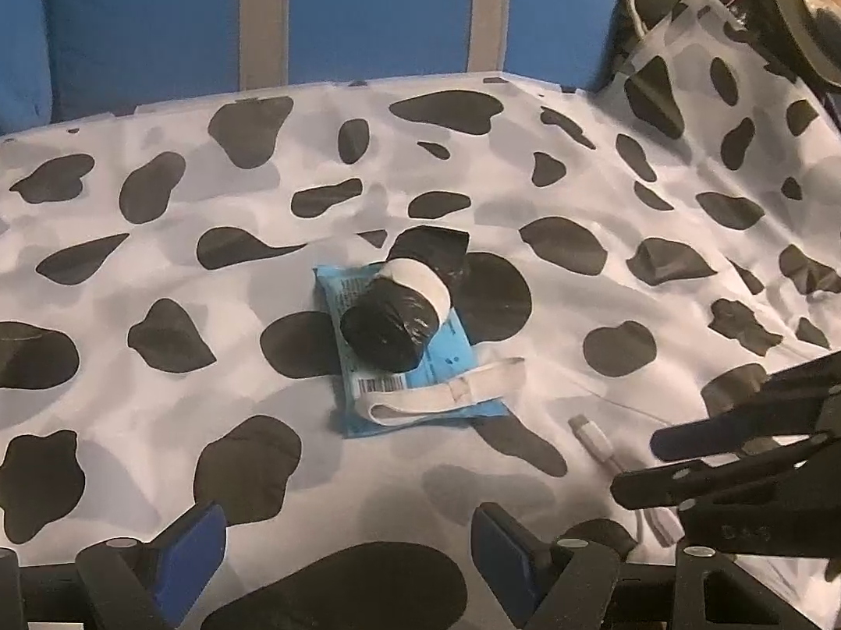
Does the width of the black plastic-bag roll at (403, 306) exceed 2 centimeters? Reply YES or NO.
YES
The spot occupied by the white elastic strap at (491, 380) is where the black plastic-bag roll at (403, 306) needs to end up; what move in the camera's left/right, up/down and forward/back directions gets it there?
Right: 4.7 centimeters / down: 3.5 centimeters / forward: 1.7 centimeters
